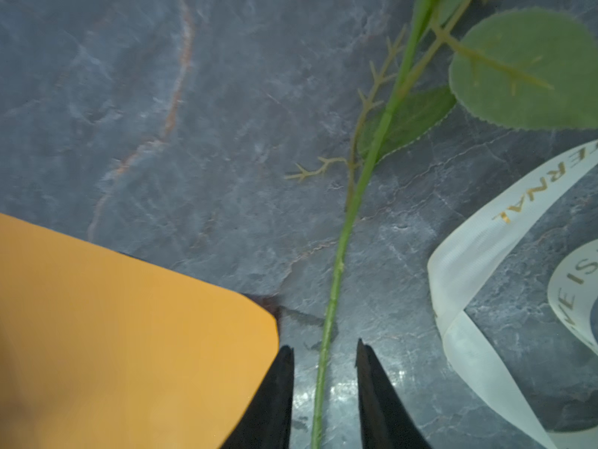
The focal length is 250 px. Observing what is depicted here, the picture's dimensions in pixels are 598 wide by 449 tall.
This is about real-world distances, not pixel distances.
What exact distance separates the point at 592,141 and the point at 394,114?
8.6cm

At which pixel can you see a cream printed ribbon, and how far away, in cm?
(478, 240), 11.2 cm

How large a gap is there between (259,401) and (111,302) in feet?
0.628

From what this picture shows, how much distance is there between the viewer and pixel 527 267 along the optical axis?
11.3cm

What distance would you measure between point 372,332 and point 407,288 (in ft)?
0.109

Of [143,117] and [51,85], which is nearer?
[143,117]

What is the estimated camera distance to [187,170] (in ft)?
0.552

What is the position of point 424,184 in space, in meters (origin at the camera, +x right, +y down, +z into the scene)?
(0.065, -0.019, 0.124)

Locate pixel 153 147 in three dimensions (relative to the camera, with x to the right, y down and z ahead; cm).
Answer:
(-9.4, -4.7, 17.4)

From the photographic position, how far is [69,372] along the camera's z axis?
23.9 centimetres

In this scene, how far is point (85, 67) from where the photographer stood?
0.181 m

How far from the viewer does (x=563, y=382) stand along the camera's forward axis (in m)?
0.115

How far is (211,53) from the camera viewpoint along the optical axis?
15.1cm

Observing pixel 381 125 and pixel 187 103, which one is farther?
pixel 187 103

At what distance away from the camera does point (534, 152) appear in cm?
10.6

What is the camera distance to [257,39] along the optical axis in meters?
0.140

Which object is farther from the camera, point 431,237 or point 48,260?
point 48,260

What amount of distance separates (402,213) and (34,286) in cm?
29.9
